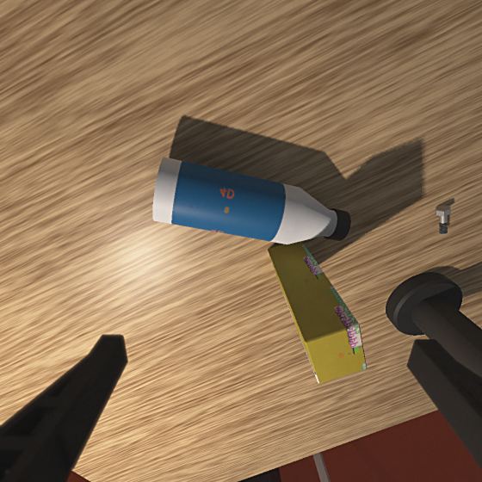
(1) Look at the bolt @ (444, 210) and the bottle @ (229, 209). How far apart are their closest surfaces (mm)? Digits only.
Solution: 114
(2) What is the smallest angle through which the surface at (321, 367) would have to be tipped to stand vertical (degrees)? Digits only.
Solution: 90
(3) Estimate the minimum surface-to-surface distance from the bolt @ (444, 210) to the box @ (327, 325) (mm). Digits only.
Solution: 149
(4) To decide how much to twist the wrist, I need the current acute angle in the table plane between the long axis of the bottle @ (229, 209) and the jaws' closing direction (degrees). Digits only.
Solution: 13
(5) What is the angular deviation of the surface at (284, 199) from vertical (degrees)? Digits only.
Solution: 45
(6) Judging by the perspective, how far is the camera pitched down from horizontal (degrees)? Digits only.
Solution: 63
